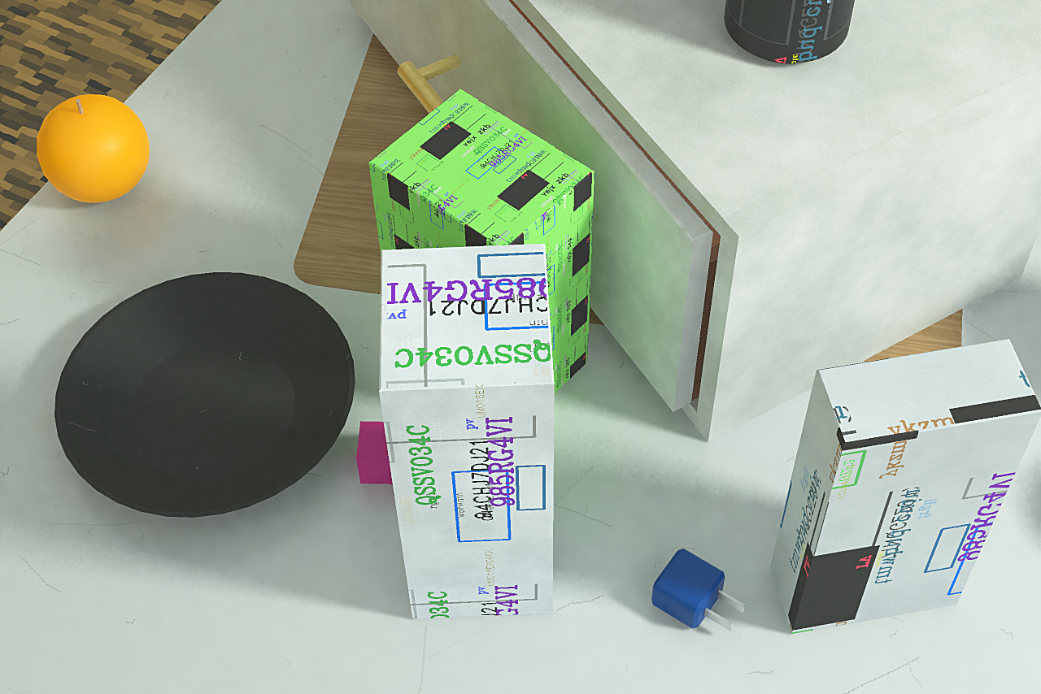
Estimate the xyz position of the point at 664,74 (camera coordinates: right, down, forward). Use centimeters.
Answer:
(7.3, -13.9, 81.3)

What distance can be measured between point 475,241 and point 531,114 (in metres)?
0.13

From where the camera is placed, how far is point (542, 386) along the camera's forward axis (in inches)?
26.11

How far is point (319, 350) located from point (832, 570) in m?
0.32

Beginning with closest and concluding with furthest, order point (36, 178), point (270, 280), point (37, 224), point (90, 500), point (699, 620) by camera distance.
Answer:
1. point (699, 620)
2. point (90, 500)
3. point (270, 280)
4. point (37, 224)
5. point (36, 178)

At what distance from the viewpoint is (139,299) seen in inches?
36.49

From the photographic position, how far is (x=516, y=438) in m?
0.69

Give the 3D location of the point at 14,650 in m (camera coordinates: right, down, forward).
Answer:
(-0.261, 0.157, 0.821)

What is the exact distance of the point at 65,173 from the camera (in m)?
0.96

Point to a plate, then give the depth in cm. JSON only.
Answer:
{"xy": [204, 394], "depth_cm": 91.0}

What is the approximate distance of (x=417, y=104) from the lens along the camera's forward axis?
1.05m

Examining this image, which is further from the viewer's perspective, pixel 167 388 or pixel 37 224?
pixel 37 224

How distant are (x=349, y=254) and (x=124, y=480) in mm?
203

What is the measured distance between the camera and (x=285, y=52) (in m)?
1.08

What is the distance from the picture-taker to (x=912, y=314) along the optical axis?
913 mm

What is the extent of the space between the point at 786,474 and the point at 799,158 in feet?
0.63

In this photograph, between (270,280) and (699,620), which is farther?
(270,280)

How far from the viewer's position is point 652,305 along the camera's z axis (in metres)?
0.85
